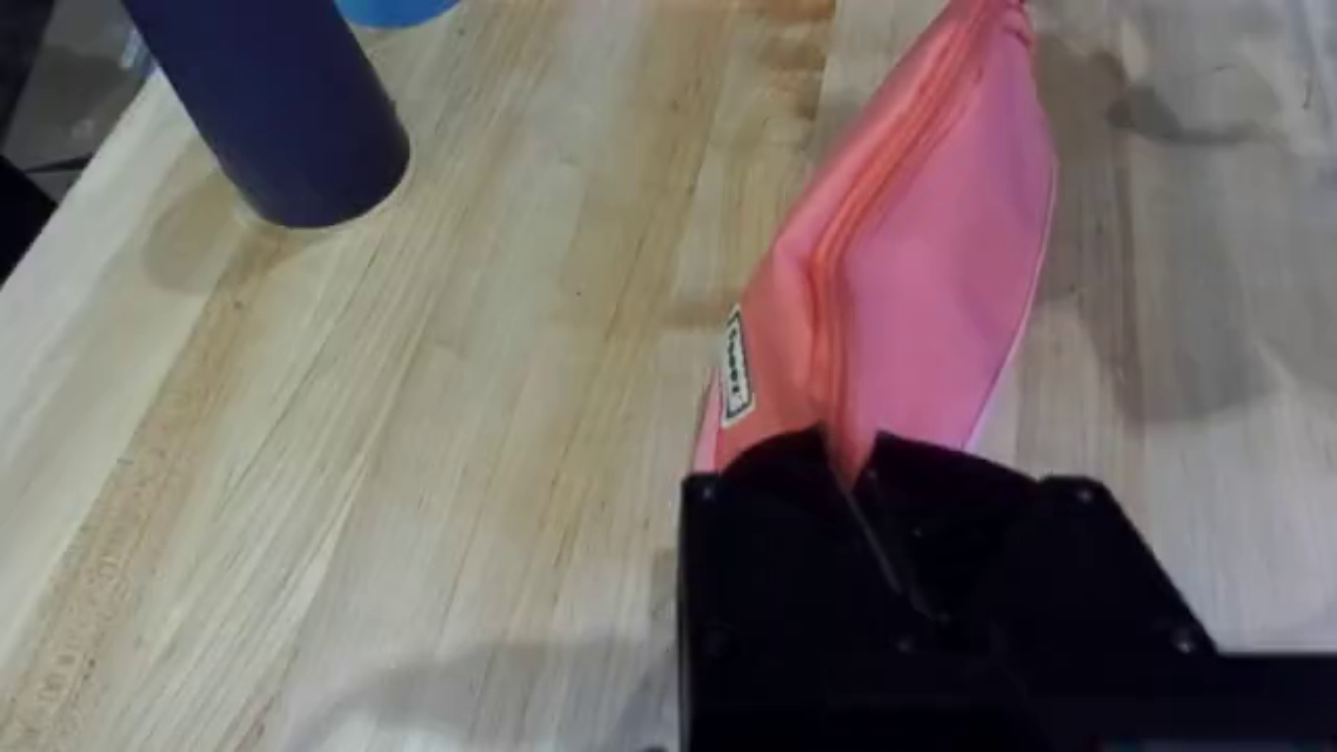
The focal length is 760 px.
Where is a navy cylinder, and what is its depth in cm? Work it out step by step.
Position in the image: (262, 61)
Edges: (200, 133), (356, 39)
Size in the image = sqrt((356 - 200)**2 + (133 - 39)**2) = 182 px
True size ~ 6.8 cm
Depth = focal length * true size / size in the image = 760 * 6.8 / 182 = 28.4 cm
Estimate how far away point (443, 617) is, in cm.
25.2
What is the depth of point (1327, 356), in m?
0.290
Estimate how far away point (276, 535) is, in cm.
26.6
